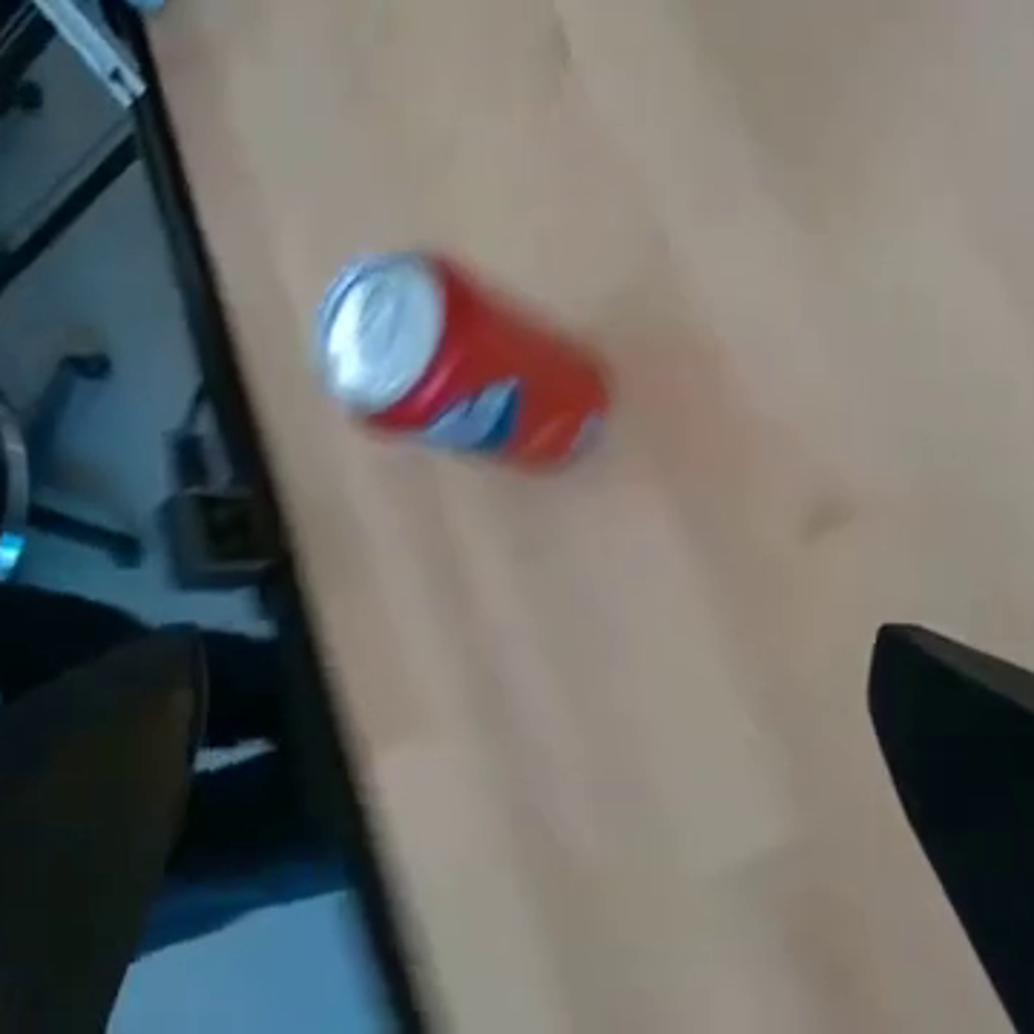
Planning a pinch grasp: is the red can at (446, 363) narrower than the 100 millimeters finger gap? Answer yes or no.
yes
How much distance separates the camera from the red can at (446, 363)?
299 millimeters
